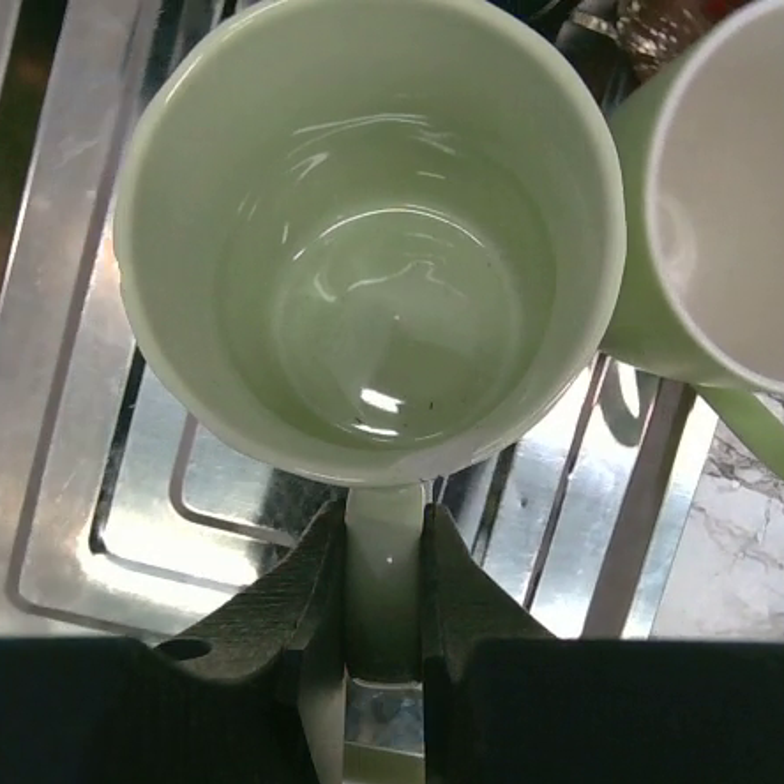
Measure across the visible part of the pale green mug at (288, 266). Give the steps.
True size: about 8.1 cm
Edges: (120, 174), (548, 408)
Apparent size = sqrt((548 - 120)^2 + (408 - 174)^2) = 488 px
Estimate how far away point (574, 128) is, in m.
0.12
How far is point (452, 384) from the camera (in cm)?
15.8
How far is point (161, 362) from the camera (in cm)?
11.4
